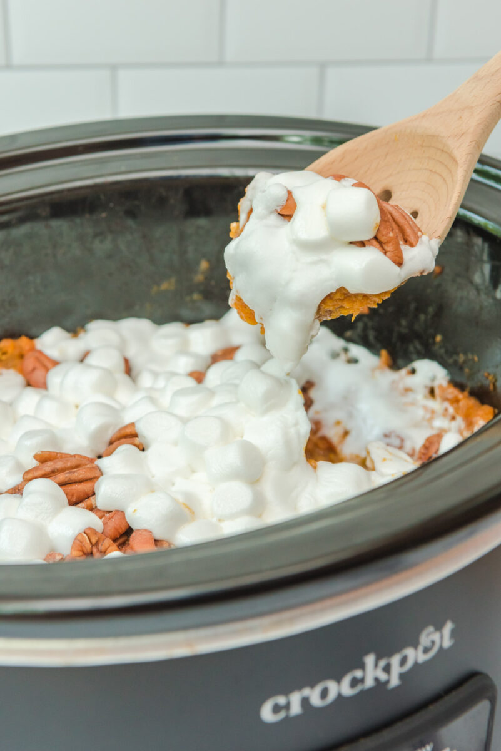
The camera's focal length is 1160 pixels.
- How far is the white marshmallow at [157, 514] from where the picture was taken?
- 0.427 m
- Could you estimate how far the pecan half at [65, 475] is from the camera?
- 0.458 m
- Compared with the crockpot logo text at [360, 676], is the surface at [262, 38] closer to the camera?
- no
